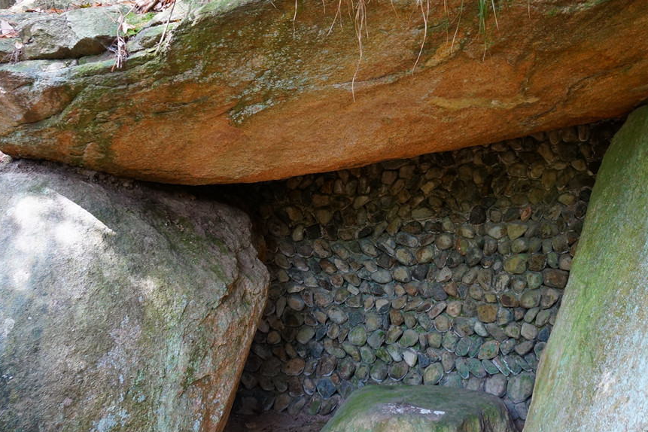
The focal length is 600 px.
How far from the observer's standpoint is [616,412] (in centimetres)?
226

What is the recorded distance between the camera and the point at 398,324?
4.09 metres

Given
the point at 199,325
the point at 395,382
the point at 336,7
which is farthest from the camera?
the point at 395,382

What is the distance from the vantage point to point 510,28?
264cm

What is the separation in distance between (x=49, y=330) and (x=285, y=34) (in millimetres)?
1687

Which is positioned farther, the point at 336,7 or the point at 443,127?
the point at 443,127

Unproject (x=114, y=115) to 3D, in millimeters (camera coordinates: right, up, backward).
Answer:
(-992, 483, -3026)

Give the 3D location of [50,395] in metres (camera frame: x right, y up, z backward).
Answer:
(-1.17, -0.77, -2.76)

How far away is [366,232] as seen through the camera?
4.17m

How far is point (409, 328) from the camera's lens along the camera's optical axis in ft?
13.3

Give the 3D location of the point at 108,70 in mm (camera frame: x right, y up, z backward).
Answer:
(-976, 669, -2896)

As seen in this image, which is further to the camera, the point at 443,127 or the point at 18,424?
the point at 443,127

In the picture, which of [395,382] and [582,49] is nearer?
[582,49]

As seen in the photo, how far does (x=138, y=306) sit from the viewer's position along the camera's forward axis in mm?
3047

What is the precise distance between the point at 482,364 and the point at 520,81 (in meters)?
1.86

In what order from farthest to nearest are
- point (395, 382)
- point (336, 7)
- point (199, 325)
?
point (395, 382)
point (199, 325)
point (336, 7)

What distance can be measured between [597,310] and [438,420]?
115 centimetres

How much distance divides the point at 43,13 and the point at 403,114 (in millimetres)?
1871

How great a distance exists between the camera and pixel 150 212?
3457mm

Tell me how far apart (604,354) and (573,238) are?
1.24 m

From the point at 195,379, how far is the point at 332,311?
137 cm

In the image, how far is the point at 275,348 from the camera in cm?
434

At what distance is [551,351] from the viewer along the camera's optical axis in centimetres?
294
